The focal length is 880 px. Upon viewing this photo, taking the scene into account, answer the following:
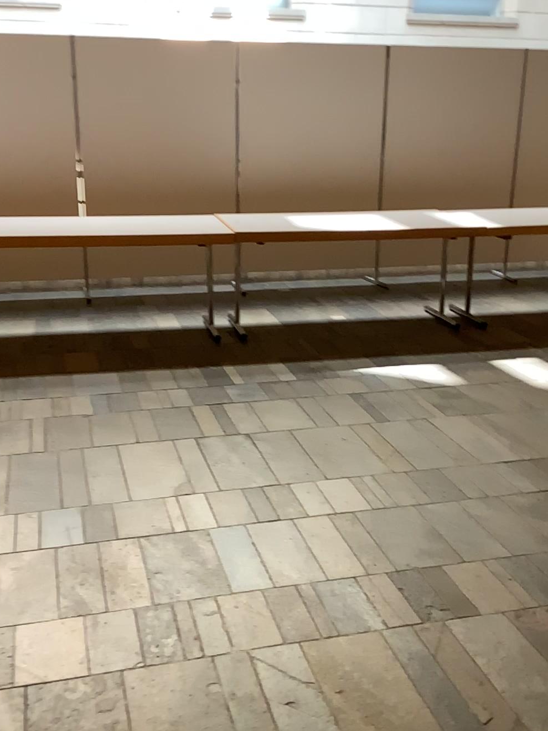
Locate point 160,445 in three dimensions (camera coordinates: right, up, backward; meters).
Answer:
(-0.51, -0.36, -4.00)

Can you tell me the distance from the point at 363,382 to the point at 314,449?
101cm

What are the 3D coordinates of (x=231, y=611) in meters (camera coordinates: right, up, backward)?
(-0.13, -0.76, -2.74)

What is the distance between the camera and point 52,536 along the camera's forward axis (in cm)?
318

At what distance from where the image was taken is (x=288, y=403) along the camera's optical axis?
179 inches

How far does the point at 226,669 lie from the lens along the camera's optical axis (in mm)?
2458

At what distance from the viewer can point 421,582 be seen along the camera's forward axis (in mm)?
2898

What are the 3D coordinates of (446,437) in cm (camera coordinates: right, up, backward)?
(81, -34, -413)

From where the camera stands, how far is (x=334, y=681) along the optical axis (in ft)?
7.88

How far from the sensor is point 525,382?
16.1 feet

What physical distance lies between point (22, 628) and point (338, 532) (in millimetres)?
1162

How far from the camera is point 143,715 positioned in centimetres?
228

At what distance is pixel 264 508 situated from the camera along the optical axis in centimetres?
343

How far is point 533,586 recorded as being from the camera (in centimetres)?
287
